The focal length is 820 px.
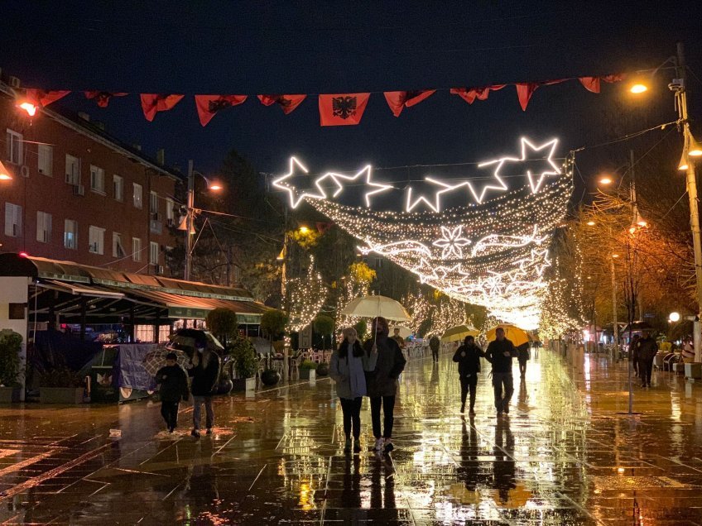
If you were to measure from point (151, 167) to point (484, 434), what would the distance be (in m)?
35.8

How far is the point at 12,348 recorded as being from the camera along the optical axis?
2008cm

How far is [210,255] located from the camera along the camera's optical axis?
61750mm

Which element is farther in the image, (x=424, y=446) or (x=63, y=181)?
(x=63, y=181)

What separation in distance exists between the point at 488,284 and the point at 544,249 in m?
7.09

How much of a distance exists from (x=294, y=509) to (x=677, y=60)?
59.9ft

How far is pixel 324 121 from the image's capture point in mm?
18000

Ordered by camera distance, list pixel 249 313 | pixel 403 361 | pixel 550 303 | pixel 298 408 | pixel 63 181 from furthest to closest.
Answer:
pixel 550 303, pixel 63 181, pixel 249 313, pixel 298 408, pixel 403 361

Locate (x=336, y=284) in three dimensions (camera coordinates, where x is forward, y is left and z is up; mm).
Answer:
(60062, 1057, -1540)

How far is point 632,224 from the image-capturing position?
93.5 feet

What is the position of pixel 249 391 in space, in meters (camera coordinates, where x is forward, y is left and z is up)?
(23.72, 2.92, -3.71)

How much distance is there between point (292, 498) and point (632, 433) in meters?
7.27

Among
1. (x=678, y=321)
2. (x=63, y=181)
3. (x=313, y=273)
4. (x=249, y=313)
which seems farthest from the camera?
(x=313, y=273)

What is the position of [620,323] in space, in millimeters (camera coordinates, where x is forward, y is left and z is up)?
(53625, -17550, -3963)

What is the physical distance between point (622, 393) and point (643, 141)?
16.9m

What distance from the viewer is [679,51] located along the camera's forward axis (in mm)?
21813

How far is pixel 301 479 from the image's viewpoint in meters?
9.32

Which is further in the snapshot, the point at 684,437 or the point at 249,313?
the point at 249,313

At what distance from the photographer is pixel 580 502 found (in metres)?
7.88

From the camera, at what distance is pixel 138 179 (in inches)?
1757

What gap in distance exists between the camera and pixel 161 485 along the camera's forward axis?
9062 mm

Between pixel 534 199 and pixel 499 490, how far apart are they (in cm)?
1853

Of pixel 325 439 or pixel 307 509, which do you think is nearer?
pixel 307 509
